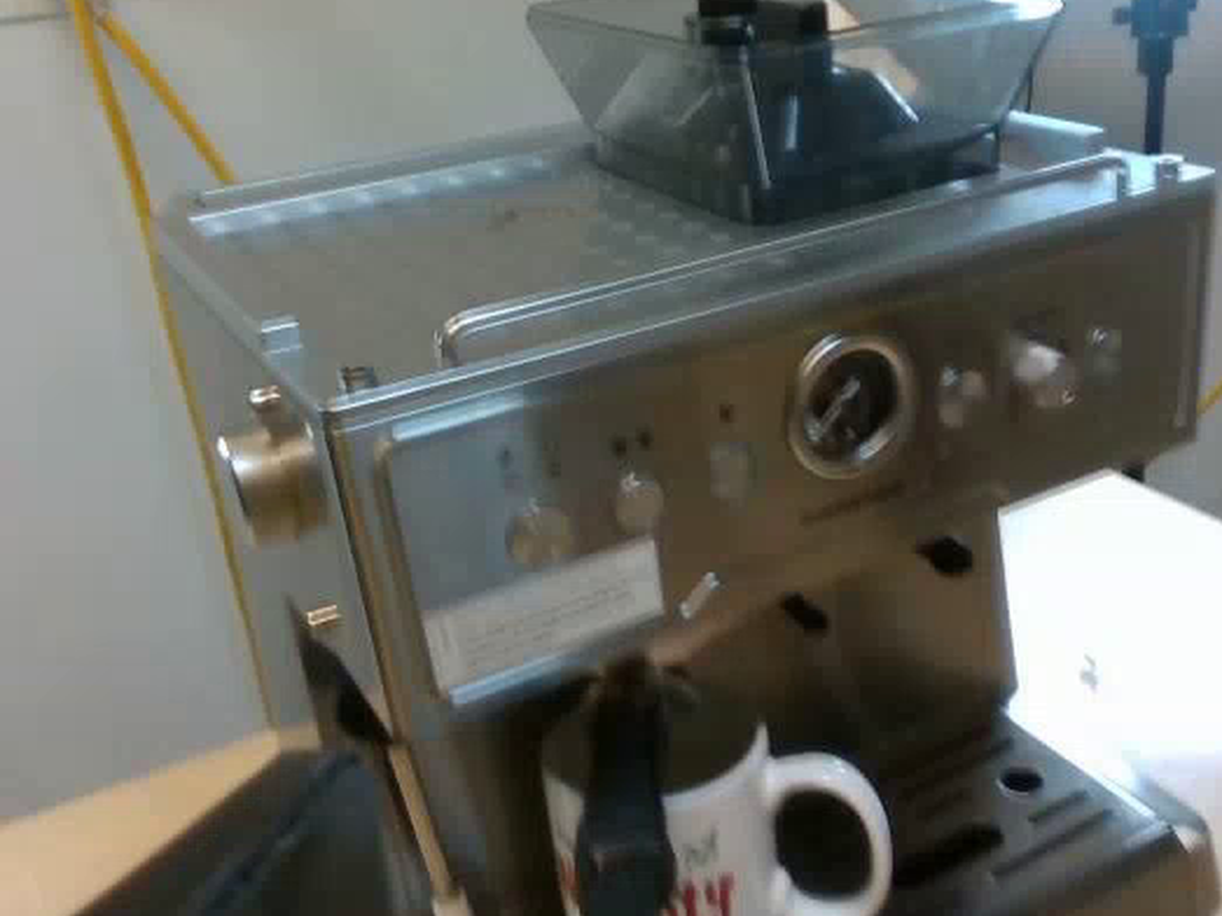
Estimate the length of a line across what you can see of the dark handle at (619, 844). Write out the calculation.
Physical size ≈ 2.5 cm
Opposite edges: (575, 844), (669, 844)
Size in the image = 669 − 575 = 94 px
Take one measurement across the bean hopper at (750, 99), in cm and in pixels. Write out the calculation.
Physical size ≈ 16.9 cm
Opposite edges: (584, 125), (1039, 56)
Size in the image = √((1039 − 584)² + (125 − 56)²) = 460 px
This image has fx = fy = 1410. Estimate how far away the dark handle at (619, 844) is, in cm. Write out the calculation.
Depth = focal length × physical size ÷ size in the image = 1410 × 2.5 ÷ 94 = 37.5 cm
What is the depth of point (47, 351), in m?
1.10
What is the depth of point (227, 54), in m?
1.09
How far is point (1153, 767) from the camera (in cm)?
70.9
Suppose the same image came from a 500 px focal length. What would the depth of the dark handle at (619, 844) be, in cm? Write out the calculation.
Depth = focal length × physical size ÷ size in the image = 500 × 2.5 ÷ 94 = 13.3 cm
